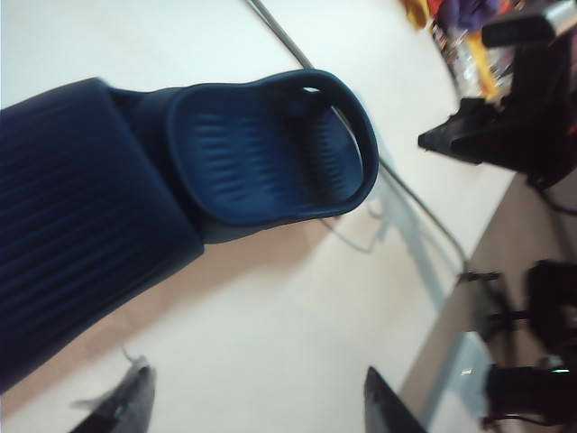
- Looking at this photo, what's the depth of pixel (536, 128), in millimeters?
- 321 mm.
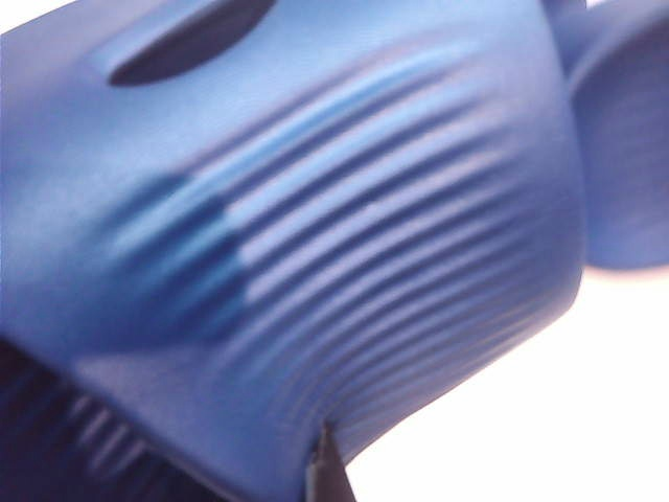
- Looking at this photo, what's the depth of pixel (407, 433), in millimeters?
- 207 mm.
